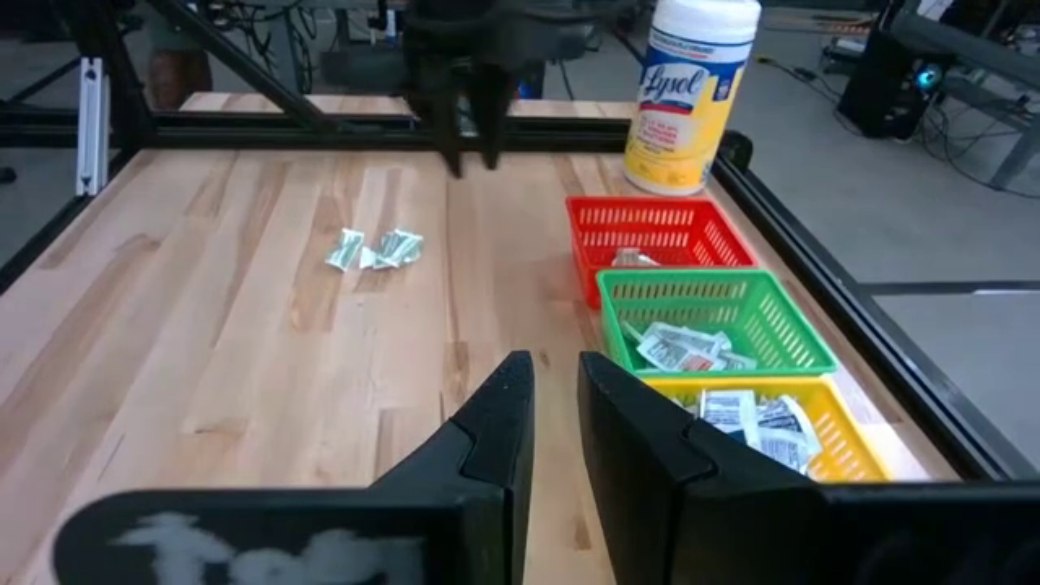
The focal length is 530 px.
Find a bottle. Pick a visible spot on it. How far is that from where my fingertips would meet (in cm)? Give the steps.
Where the fingertips would meet: pixel (570, 383), depth: about 10.9 cm
Bottle: pixel (702, 31), depth: about 52.7 cm
Forward = object depth - fingertip depth = 52.7 - 10.9 = 41.8 cm
Right of the fingertips: about 17.4 cm
Down from the fingertips: about -28.1 cm
Distance = sqrt(forward^2 + right^2 + down^2) = sqrt(41.8^2 + 17.4^2 + (-28.1)^2) = 53.3 cm
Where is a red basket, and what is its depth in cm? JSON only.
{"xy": [676, 228], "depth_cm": 54.3}
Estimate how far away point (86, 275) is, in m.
0.461
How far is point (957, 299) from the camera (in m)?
2.040
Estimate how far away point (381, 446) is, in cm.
35.7
